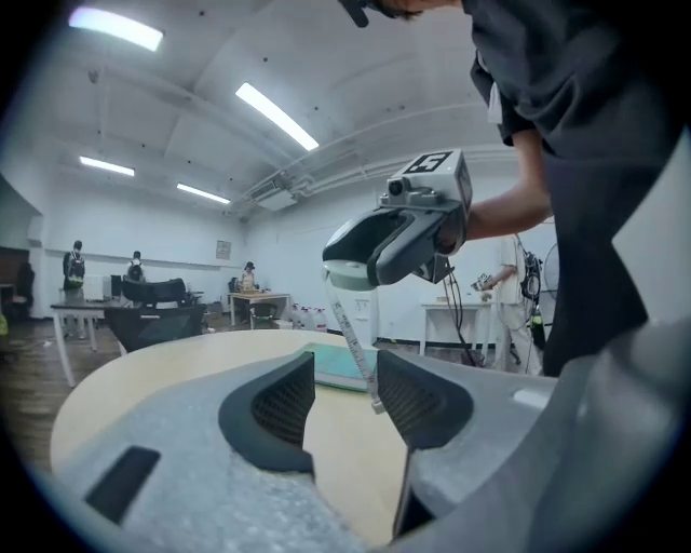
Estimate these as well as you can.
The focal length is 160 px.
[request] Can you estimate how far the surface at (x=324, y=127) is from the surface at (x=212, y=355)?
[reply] Somewhere around 3.393 m.
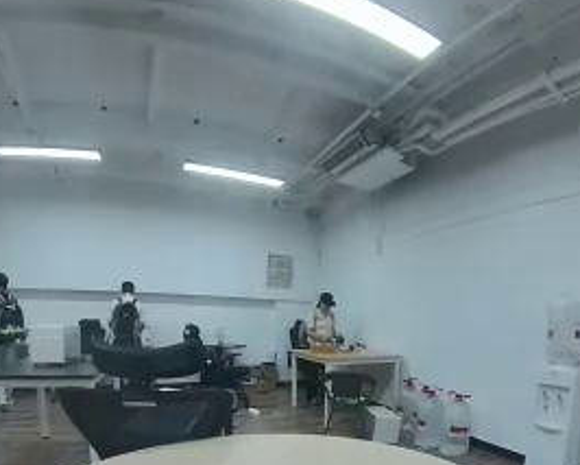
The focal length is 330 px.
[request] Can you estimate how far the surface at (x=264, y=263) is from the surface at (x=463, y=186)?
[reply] Somewhere around 3.350 m.
